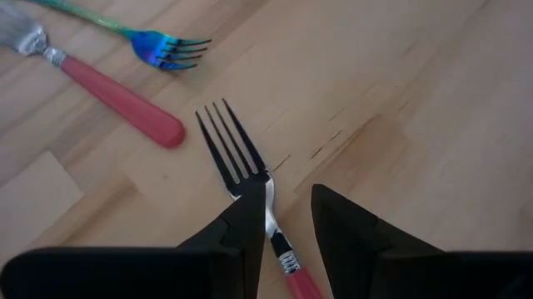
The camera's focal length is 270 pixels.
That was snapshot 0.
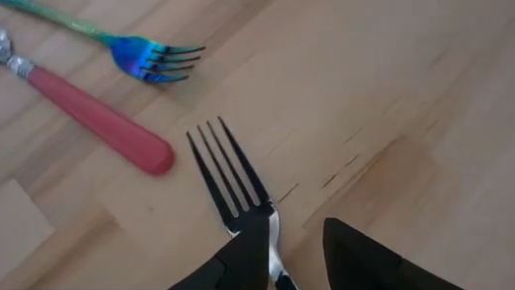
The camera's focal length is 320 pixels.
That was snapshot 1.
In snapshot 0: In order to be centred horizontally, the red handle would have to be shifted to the right.
